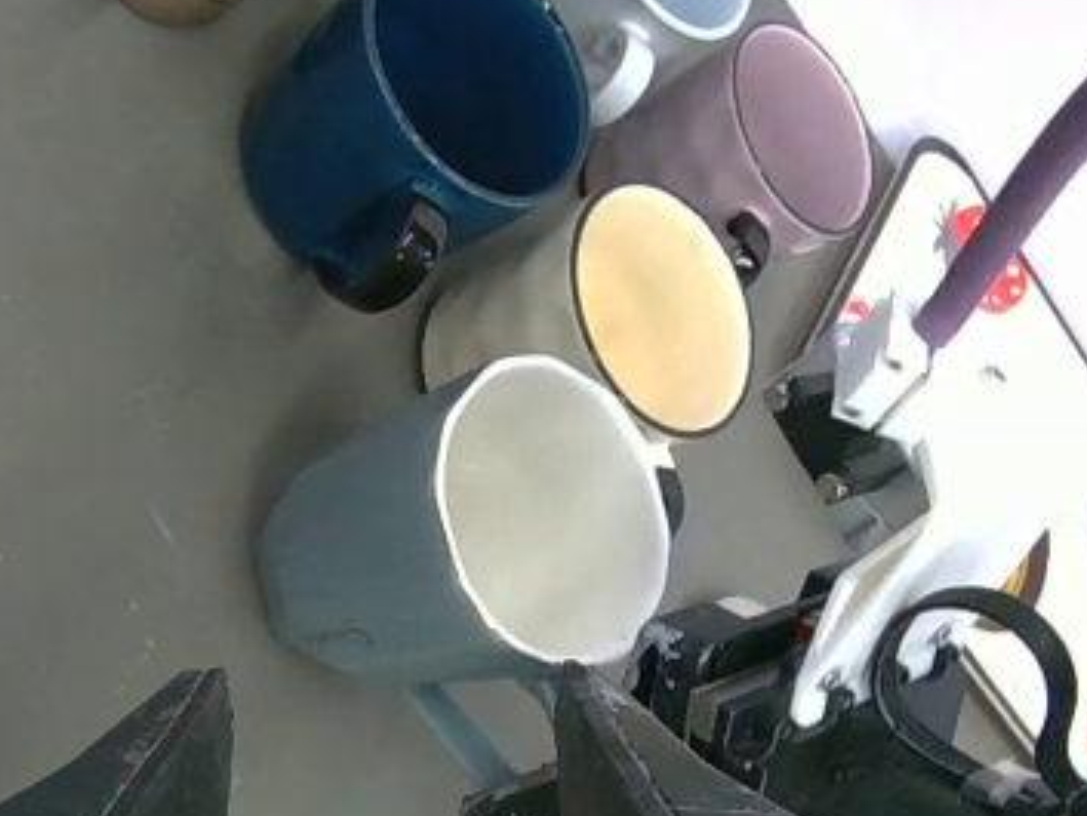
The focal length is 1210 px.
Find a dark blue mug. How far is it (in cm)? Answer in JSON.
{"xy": [355, 149], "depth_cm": 36.5}
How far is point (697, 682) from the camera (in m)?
0.240
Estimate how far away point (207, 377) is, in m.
0.392
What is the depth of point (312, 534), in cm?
35.2
